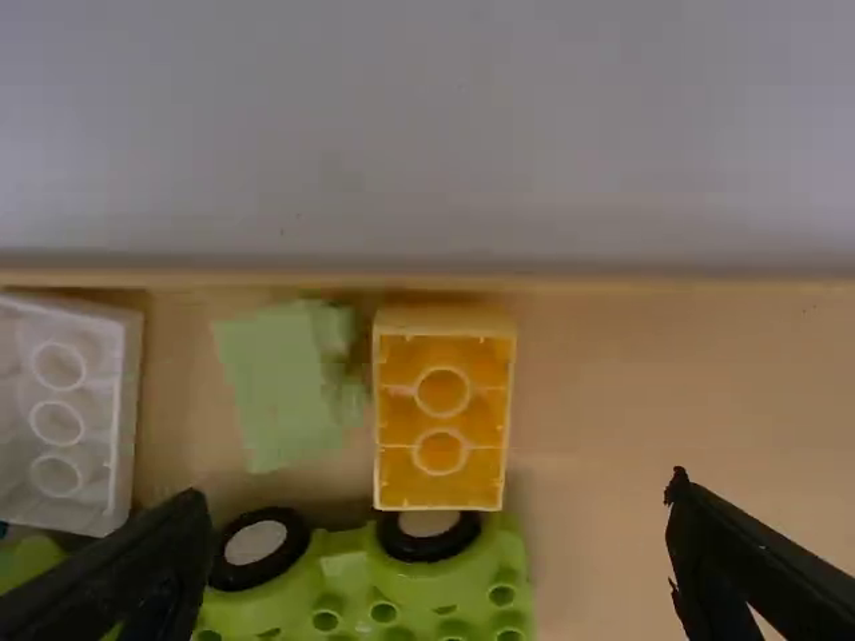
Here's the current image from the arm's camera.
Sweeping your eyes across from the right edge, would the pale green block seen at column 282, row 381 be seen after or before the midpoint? After.
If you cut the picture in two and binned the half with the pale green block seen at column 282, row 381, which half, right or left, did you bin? Left.
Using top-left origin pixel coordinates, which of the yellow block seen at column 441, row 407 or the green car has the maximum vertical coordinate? The green car.
